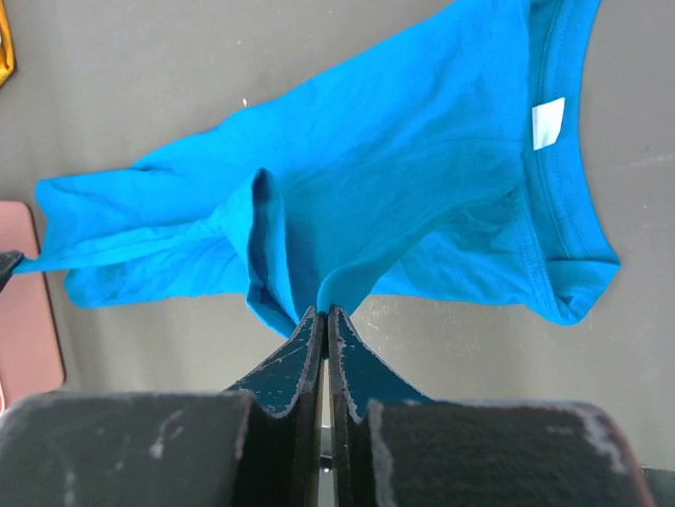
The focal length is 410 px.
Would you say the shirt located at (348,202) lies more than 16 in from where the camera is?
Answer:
Nope
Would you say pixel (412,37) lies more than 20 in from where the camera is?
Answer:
Nope
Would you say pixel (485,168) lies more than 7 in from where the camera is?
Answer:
Yep
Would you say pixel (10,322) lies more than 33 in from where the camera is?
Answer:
Nope
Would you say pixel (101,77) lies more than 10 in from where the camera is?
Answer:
Yep
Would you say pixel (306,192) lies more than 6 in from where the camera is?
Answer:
Yep
